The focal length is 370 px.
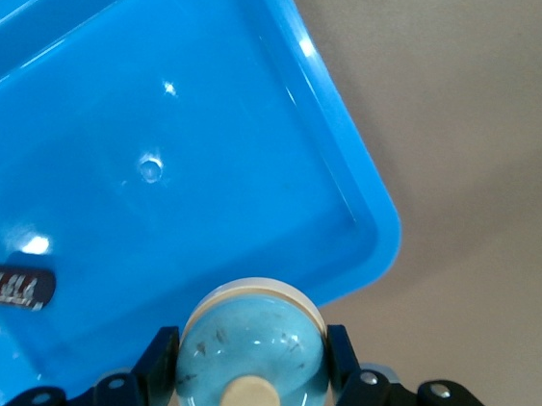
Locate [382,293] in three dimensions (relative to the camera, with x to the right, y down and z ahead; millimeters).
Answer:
(82, 67, 272)

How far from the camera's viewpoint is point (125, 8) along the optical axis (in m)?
0.253

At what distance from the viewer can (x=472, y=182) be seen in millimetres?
254

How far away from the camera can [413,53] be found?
0.244 metres

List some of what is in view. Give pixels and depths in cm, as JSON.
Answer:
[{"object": "blue bell", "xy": [251, 356], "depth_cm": 12.4}]

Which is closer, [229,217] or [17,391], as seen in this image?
[229,217]

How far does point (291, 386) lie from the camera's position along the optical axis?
4.89 inches

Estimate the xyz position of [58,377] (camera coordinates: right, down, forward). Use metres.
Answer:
(-0.175, 0.144, 0.306)

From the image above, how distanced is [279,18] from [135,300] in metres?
0.225

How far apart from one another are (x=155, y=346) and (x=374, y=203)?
0.152 meters

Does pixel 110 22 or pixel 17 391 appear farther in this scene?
pixel 17 391

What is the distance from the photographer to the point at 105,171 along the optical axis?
273 mm

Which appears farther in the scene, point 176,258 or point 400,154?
point 176,258

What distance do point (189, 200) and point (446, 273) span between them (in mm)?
193

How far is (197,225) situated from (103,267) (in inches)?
3.26

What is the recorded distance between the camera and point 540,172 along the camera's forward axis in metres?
0.249

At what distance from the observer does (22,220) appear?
0.935 feet

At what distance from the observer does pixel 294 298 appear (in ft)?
0.465
